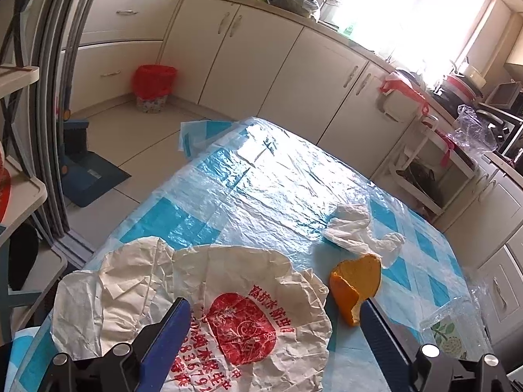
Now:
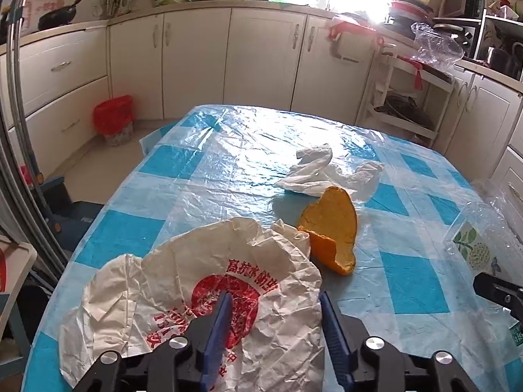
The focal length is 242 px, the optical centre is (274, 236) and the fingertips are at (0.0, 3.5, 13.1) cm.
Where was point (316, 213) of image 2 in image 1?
[349, 268]
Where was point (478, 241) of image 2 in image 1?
[453, 335]
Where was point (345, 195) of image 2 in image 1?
[378, 262]
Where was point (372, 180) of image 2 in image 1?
[395, 250]
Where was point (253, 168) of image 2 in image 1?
[300, 206]
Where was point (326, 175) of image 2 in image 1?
[359, 236]
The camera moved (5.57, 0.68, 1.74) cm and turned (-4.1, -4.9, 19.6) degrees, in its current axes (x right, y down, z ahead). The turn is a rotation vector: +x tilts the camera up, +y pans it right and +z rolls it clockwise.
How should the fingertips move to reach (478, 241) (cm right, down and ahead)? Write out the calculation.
In image 1: (453, 335)
Lens distortion: too large to triangulate
Depth ≈ 14.8 cm
Right of the camera ≈ 17.0 cm
Down from the camera ≈ 0.5 cm
Offset = (right, down, depth) - fingertips = (17.0, 0.5, 14.8) - (0.0, 3.5, 13.1) = (17.0, -3.0, 1.7) cm
Between the fingers? no
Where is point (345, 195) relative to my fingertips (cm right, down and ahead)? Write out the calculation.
In image 1: (378, 262)
Lens distortion: too large to triangulate
Depth ≈ 17.2 cm
Right of the camera ≈ 5.3 cm
Down from the camera ≈ -3.1 cm
Offset = (right, down, depth) - fingertips = (5.3, -3.1, 17.2) - (0.0, 3.5, 13.1) = (5.3, -6.6, 4.1) cm
Between the fingers? no
